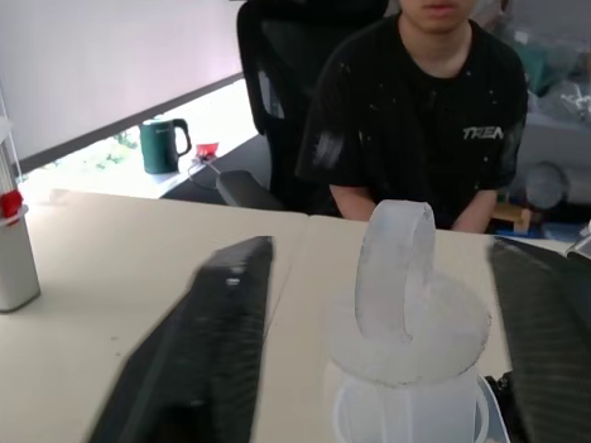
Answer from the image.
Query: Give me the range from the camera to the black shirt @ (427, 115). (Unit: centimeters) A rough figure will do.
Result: Around 91cm.
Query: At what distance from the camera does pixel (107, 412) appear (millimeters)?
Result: Its depth is about 67mm.
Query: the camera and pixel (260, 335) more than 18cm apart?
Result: Nope
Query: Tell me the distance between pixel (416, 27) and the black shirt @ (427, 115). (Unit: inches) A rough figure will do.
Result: approx 6in
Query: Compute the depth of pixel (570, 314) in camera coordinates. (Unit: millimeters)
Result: Depth: 71mm.
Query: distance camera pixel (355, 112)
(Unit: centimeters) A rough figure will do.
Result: 90cm, roughly.
